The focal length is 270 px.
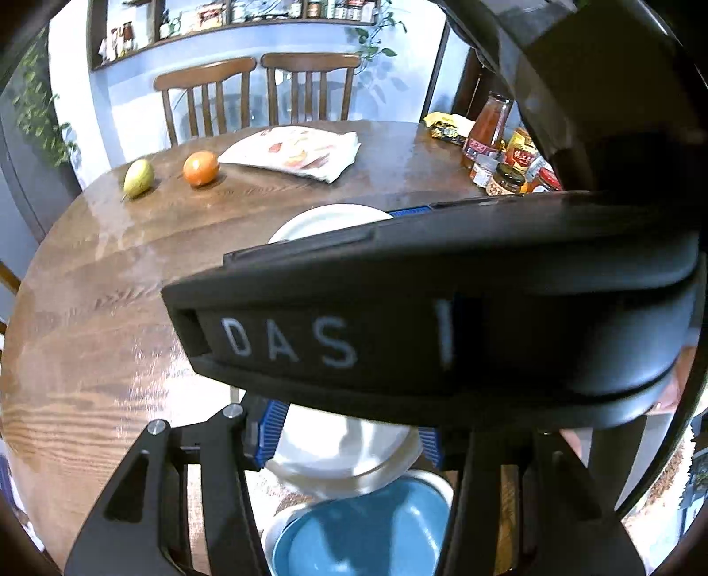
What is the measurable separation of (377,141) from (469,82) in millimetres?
3287

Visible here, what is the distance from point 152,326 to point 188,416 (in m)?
0.102

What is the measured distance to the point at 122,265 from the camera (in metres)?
0.251

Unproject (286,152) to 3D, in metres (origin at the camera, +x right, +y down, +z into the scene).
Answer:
(-0.103, -0.204, 0.361)

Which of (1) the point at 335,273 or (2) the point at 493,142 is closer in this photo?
(1) the point at 335,273

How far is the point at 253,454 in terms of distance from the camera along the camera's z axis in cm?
6.6

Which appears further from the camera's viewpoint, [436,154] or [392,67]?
[392,67]

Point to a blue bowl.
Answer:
[363,532]

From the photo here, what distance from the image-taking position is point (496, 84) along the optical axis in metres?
2.141

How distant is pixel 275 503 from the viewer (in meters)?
0.148

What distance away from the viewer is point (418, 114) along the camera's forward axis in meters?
1.396

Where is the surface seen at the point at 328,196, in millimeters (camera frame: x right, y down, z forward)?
(-37, -131, 366)

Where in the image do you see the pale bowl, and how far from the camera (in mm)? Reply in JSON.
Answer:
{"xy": [350, 461], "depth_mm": 130}

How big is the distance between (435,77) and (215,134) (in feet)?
9.244

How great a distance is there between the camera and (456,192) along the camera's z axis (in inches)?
16.71

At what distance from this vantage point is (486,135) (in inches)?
16.99

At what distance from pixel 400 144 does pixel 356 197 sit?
247mm

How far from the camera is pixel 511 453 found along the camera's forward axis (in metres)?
0.060

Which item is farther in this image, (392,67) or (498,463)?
(392,67)
